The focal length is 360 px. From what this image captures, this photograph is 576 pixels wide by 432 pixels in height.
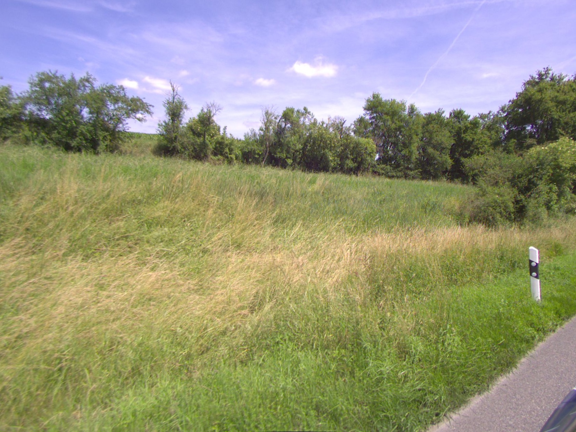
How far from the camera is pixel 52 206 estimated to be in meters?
6.59

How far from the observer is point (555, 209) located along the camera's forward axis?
23.4 meters

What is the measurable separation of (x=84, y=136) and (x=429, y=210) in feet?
67.2

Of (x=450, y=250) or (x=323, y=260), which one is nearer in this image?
(x=323, y=260)

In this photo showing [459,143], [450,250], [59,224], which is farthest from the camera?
[459,143]

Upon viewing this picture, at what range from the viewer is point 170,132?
89.1 feet

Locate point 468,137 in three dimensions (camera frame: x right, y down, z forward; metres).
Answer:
(25.32, -10.61, 49.28)

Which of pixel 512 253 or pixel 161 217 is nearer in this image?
pixel 161 217

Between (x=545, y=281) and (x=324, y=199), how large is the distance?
6583 mm

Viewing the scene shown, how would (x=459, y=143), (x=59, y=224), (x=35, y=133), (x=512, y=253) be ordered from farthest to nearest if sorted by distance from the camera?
(x=459, y=143), (x=35, y=133), (x=512, y=253), (x=59, y=224)

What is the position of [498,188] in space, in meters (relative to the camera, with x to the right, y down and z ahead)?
(10.58, -1.34, 17.73)

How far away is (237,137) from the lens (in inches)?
1314

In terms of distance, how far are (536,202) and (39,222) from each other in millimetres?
21827

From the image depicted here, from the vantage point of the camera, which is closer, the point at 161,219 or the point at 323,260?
the point at 323,260

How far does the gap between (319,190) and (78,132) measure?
684 inches

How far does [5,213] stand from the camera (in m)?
6.16

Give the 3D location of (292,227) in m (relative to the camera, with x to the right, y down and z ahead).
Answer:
(0.13, 0.31, 9.65)

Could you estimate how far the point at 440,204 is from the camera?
16772 mm

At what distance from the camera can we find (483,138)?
49.8m

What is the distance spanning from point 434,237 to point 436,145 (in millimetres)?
43395

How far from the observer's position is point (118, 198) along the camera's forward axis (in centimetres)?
810

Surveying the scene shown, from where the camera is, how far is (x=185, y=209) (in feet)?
27.2

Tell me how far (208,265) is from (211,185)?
386cm
